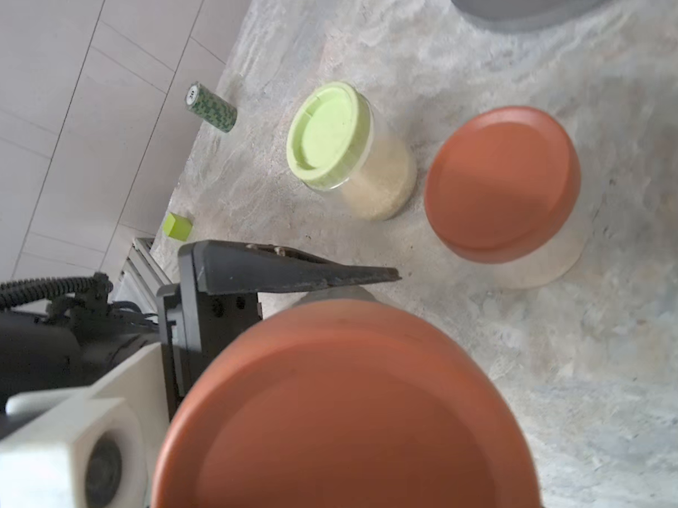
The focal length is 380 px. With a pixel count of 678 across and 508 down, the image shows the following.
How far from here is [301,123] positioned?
354 millimetres

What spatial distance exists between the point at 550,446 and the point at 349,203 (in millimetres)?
247

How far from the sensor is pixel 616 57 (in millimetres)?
307

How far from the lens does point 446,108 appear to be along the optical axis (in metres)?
0.389

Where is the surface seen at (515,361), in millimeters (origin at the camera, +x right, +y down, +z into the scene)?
(140, 81, 292)

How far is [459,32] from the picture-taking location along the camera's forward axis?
0.401 m

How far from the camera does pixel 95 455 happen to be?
9.9cm

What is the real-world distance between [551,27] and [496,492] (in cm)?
38.3

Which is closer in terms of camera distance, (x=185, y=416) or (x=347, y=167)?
(x=185, y=416)

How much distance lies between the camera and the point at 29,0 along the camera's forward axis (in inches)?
21.92

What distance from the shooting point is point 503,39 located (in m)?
0.369

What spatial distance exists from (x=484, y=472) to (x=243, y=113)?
627 millimetres

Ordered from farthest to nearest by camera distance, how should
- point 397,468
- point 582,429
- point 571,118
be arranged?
point 571,118
point 582,429
point 397,468

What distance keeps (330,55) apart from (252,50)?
189 mm

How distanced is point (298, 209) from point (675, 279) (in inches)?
14.53

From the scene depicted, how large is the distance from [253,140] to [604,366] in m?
0.507

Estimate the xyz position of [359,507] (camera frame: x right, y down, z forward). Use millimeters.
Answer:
(4, 49, 73)

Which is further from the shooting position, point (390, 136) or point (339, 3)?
point (339, 3)

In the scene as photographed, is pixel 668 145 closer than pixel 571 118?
Yes

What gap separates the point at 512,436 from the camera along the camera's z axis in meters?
0.071

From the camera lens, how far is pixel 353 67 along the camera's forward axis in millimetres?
487

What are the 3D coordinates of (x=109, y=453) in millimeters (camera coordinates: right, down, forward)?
(-68, 56, 105)

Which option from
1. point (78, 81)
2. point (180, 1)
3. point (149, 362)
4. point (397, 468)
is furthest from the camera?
point (180, 1)
